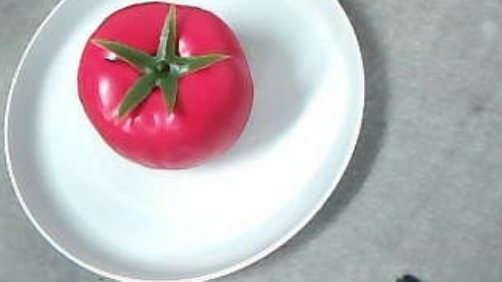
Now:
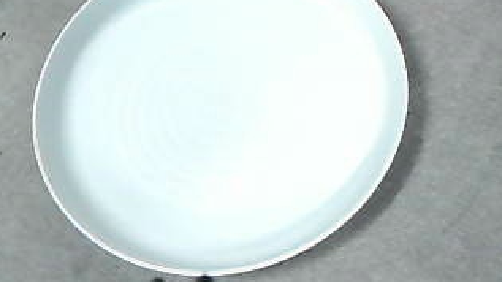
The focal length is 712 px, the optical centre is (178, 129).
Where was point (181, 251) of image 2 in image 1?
[157, 260]
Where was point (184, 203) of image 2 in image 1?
[158, 211]
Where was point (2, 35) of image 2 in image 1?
out of view
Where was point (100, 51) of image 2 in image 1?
[66, 65]
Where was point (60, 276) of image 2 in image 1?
out of view
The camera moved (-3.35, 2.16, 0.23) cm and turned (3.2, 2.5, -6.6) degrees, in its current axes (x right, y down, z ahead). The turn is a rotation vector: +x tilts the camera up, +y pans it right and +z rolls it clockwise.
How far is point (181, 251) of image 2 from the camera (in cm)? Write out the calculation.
In image 1: (157, 260)
Lens distortion: small
Corrected for the turn = (157, 260) rotated by (-3.2, -2.5, 6.6) degrees = (108, 297)
Parallax in x = 108 - 181 = -73 px
Pixels from centre = 108 - 178 = -70 px
Depth = (focal length * move right - pixels from centre * move ahead) / parallax = (712 * (-3.35) - (-70) * 0.23) / (-73) = (-2385.2 - (-16.1)) / (-73) = -2369.1 / (-73) = 32.5 cm
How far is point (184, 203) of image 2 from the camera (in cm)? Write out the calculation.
In image 1: (158, 211)
Lens distortion: small
Corrected for the turn = (158, 211) rotated by (-3.2, -2.5, 6.6) degrees = (115, 247)
Parallax in x = 115 - 184 = -69 px
Pixels from centre = 115 - 178 = -63 px
Depth = (focal length * move right - pixels from centre * move ahead) / parallax = (712 * (-3.35) - (-63) * 0.23) / (-69) = (-2385.2 - (-14.49)) / (-69) = -2370.71 / (-69) = 34.4 cm
